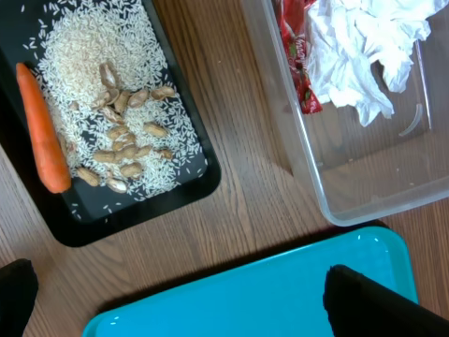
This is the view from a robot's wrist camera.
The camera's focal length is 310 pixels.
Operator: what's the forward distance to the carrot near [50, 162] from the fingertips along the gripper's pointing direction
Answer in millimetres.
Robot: ~209 mm
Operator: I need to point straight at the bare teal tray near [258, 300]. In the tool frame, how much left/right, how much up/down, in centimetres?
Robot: 9.7 cm to the right / 24.6 cm down
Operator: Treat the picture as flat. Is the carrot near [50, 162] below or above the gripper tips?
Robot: above
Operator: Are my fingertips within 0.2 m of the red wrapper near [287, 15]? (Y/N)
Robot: N
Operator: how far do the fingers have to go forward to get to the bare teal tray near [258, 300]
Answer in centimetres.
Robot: ~20.2 cm
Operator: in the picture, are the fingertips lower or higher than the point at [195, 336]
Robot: higher
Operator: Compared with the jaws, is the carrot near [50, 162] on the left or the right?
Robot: left
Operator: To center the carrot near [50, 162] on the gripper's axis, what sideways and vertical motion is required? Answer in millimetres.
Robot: 133 mm to the left / 57 mm down
